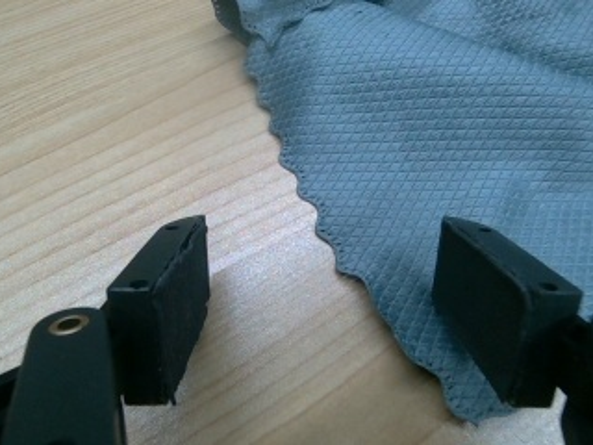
Input: Is the cloth at (464, 119) nearer than 7 cm to the camera or not? Yes or no?
Output: no
Input: I'm trying to figure out how much farther back the spot at (188, 210) is than the spot at (471, 423). Any idea in cm?
Output: 3.0 cm
Input: Find the distance between the cloth at (464, 119) and the spot at (536, 147). In cm, please.
Output: 2.2 cm
